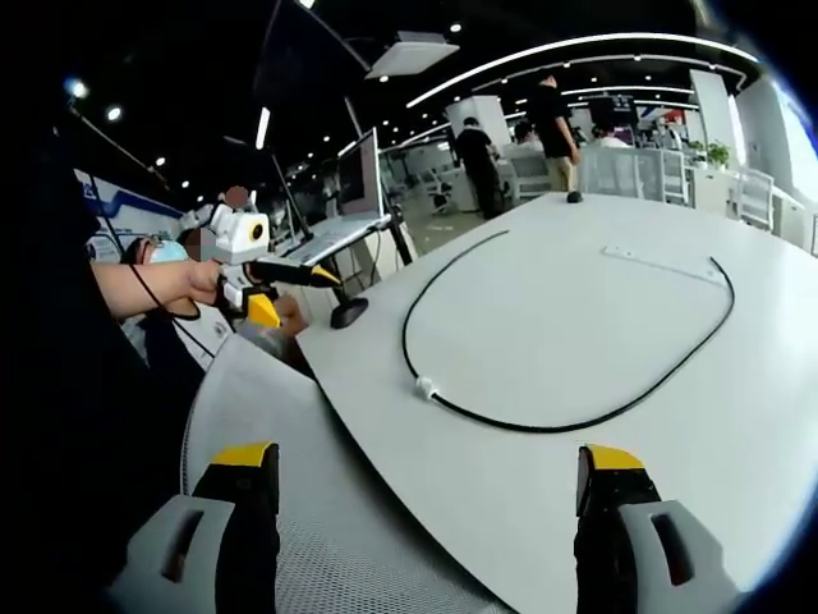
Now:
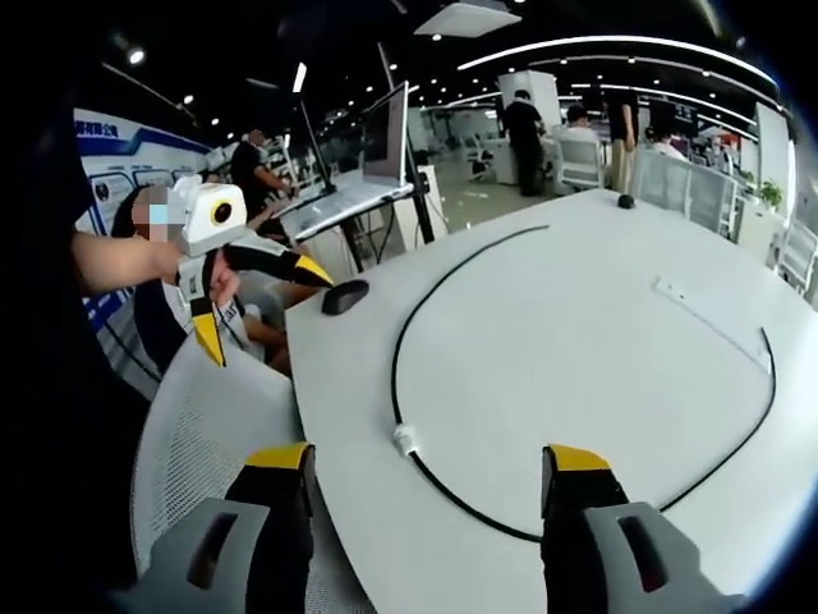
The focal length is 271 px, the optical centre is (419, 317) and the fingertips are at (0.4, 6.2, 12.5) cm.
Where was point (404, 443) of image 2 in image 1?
[426, 388]
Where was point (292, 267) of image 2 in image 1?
[308, 275]
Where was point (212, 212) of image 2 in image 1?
[251, 230]
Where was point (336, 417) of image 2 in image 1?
[364, 392]
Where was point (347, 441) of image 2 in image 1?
[376, 404]
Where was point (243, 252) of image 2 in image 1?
[267, 267]
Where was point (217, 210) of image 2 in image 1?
[254, 229]
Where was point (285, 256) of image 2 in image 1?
[302, 267]
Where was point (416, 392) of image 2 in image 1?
[427, 360]
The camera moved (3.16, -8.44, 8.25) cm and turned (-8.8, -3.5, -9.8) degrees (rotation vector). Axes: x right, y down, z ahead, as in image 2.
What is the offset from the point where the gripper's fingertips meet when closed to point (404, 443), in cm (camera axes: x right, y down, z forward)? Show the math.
Same point in image 1: (426, 388)
Lens distortion: too large to triangulate
Depth by eye: about 24.8 cm
Right of the camera: about -1.5 cm
Down from the camera: about 12.4 cm
Offset = (right, down, depth) - fingertips = (-1.5, 12.4, 24.8) - (0.4, 6.2, 12.5) = (-1.9, 6.2, 12.3) cm
Between the fingers? no
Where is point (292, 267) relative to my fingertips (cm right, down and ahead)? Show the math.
Same point in image 1: (308, 275)
Lens distortion: small
Without the rotation = (308, 275) rotated by (8.8, 3.5, 9.8) degrees = (335, 215)
Disparity in y = 215 - 267 = -52 px
Pixels from centre = 215 - 317 = -102 px
Depth = (focal length * move down - pixels from centre * move ahead) / disparity = (271 * (-8.44) - (-102) * 8.25) / (-52) = (-2287.24 - (-841.5)) / (-52) = -1445.74 / (-52) = 27.8 cm
Right of the camera: about -14.3 cm
Down from the camera: about -5.6 cm
Offset = (right, down, depth) - fingertips = (-14.3, -5.6, 27.8) - (0.4, 6.2, 12.5) = (-14.7, -11.8, 15.3) cm
Between the fingers? no
